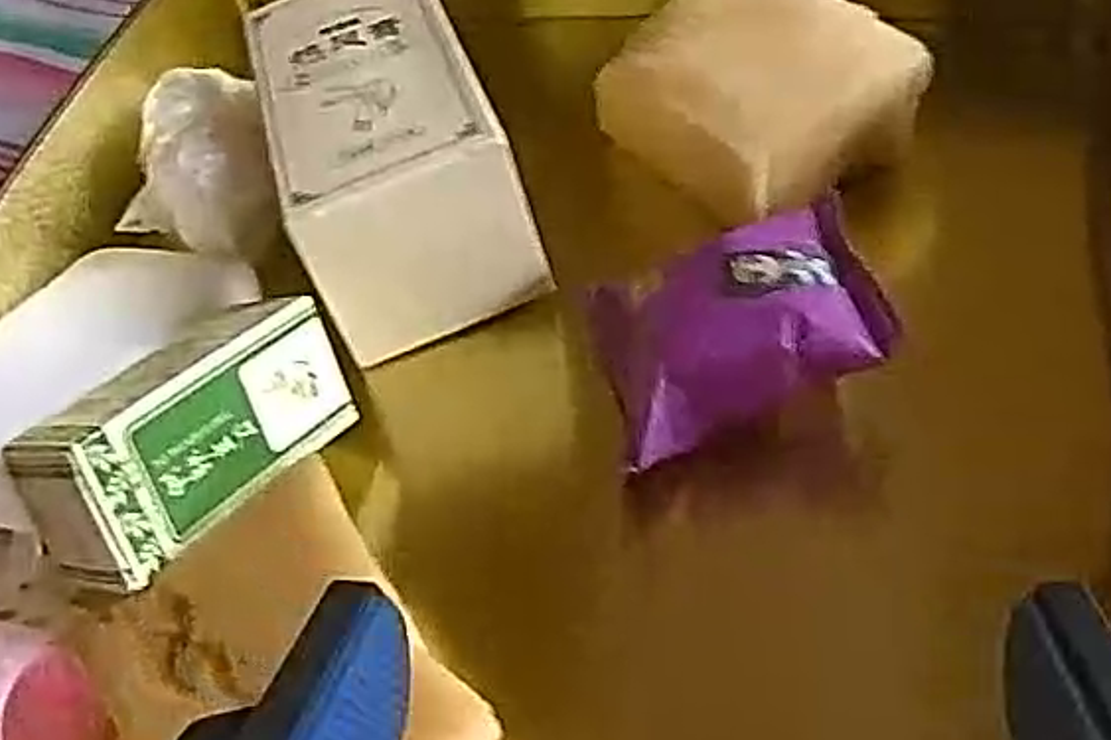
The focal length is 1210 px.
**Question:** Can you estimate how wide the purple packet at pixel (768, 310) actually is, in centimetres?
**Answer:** 3.9

